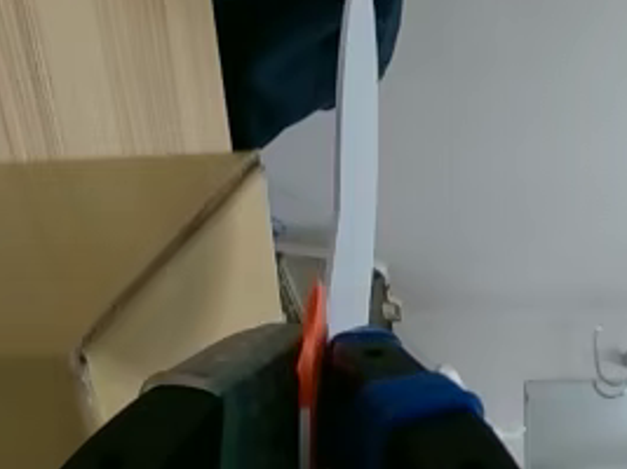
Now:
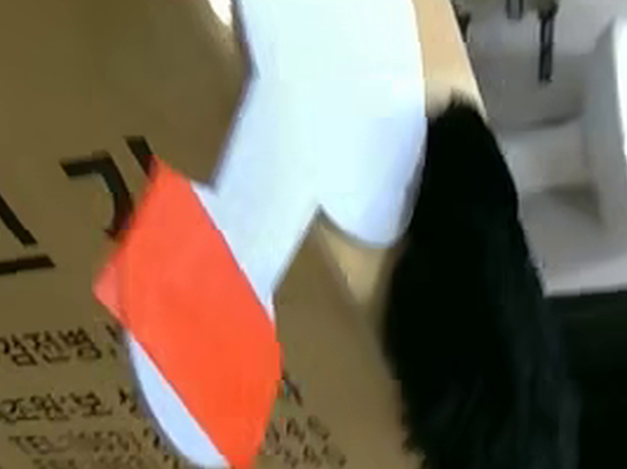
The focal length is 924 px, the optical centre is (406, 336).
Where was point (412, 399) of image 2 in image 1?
out of view
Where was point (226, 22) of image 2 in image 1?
out of view
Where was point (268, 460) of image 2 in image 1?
out of view
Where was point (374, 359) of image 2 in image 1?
out of view
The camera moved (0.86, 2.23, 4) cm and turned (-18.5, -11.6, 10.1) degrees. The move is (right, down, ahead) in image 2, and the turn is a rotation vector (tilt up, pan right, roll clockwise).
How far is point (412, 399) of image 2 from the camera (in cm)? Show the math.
Same point in image 1: out of view, so can't triangulate
Depth by eye ≈ 15.4 cm
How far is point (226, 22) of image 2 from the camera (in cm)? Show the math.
Same point in image 1: out of view, so can't triangulate
Depth by eye ≈ 11.2 cm
